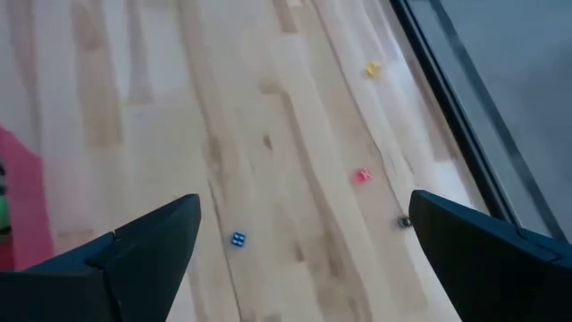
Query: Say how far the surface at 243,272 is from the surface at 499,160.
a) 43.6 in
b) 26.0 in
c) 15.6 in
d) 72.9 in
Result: d)
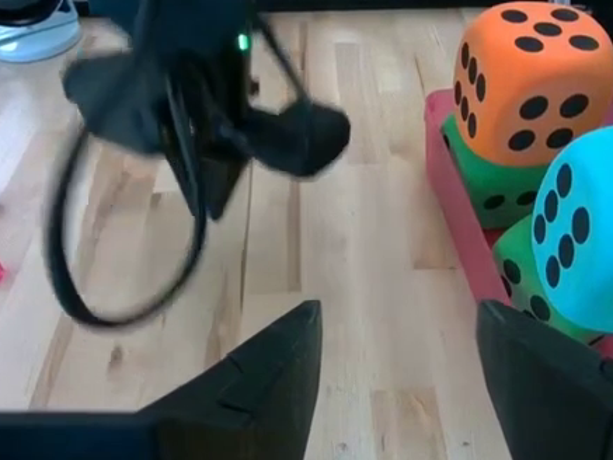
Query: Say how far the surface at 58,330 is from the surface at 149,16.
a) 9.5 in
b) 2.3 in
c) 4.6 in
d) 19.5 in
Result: a)
